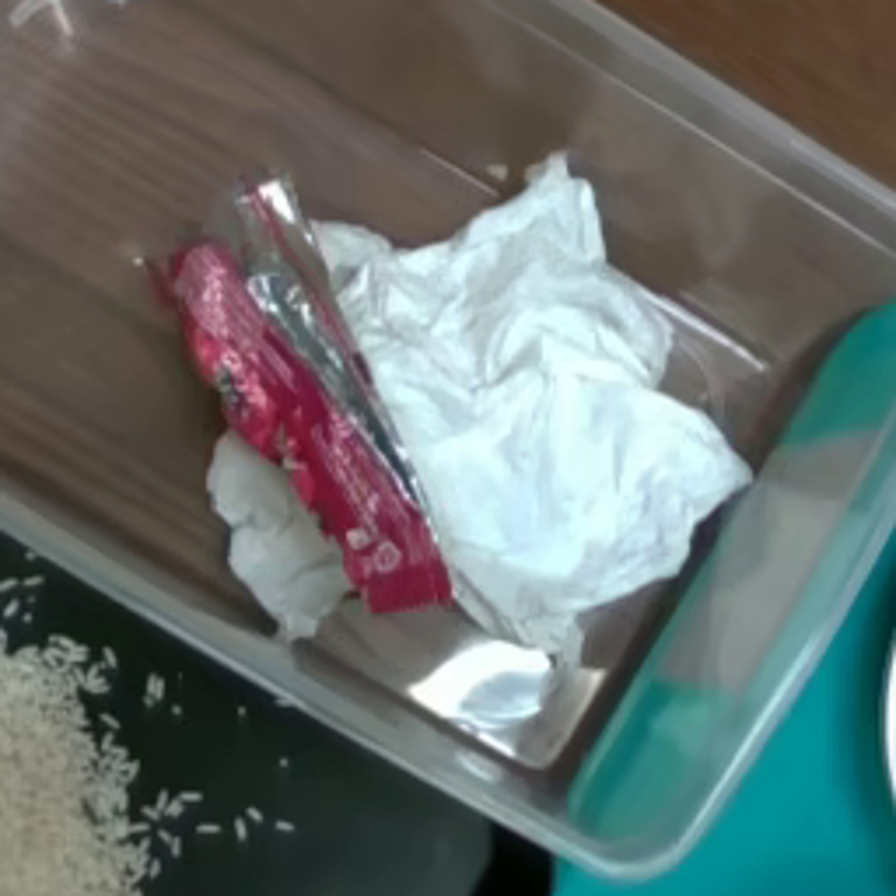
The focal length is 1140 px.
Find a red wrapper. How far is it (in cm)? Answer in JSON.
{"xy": [246, 274], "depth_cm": 32.2}
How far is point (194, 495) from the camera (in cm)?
36.9
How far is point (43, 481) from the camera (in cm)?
36.7
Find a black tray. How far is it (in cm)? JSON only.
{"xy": [400, 890], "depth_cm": 36.4}
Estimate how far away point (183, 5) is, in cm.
37.6
